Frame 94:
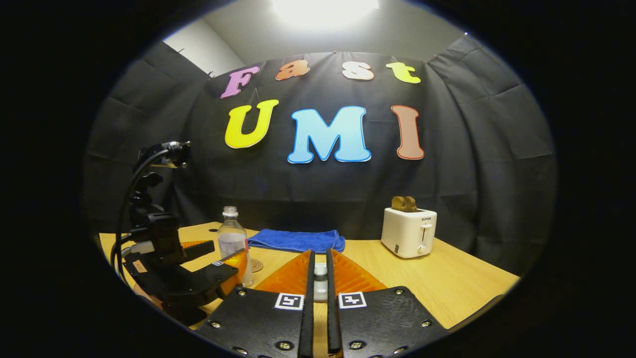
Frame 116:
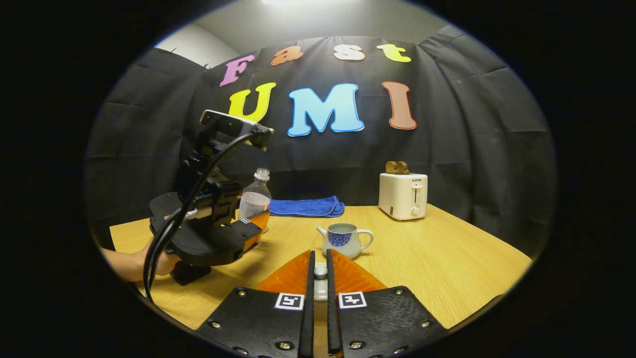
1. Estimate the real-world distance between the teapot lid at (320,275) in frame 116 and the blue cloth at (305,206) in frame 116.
0.51 m
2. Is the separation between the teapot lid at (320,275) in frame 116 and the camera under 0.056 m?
no
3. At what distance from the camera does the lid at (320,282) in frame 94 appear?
0.09 m
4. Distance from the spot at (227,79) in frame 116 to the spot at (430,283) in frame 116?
1.36 m
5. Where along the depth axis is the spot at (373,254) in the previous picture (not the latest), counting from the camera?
0.46 m
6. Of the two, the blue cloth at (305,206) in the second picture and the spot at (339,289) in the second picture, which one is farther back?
the blue cloth at (305,206) in the second picture
